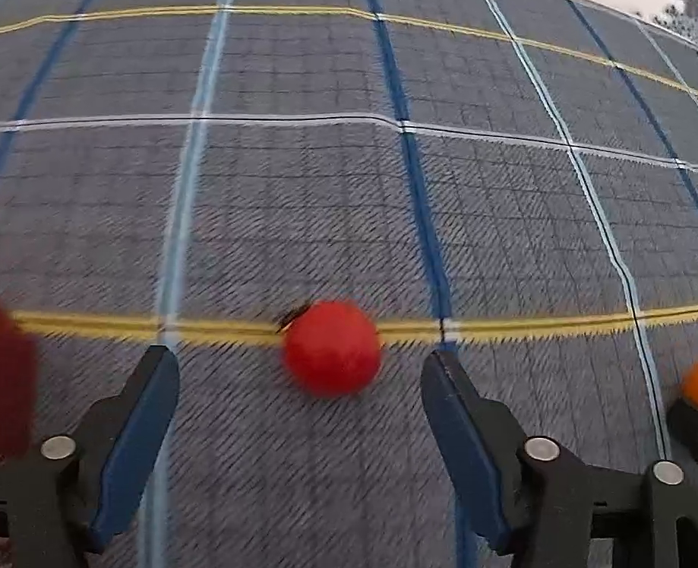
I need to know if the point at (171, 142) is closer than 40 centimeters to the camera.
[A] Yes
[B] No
A
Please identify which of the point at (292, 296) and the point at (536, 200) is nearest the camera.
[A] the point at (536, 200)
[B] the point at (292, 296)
B
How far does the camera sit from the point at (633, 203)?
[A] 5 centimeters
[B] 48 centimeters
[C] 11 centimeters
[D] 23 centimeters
D
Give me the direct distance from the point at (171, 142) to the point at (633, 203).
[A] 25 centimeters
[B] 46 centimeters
A
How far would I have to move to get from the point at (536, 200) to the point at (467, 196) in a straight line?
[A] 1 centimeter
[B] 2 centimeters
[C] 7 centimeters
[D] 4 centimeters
D
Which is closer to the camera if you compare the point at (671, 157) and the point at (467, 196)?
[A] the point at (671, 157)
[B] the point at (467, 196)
B
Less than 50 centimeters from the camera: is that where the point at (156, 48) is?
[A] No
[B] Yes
B
